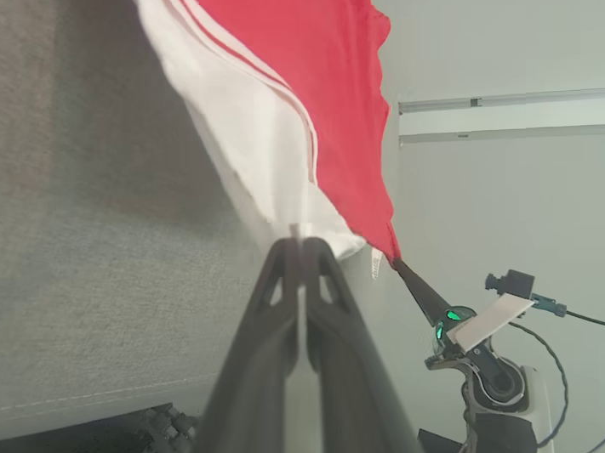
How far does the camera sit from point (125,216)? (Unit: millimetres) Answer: 183 millimetres.
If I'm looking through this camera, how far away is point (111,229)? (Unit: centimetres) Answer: 17.6 centimetres.
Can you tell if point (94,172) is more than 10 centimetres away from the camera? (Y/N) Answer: Y.
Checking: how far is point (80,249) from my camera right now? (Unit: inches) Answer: 6.5 inches.
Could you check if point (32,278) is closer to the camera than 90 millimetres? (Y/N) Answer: N.
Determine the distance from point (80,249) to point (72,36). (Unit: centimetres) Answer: 8.0 centimetres.
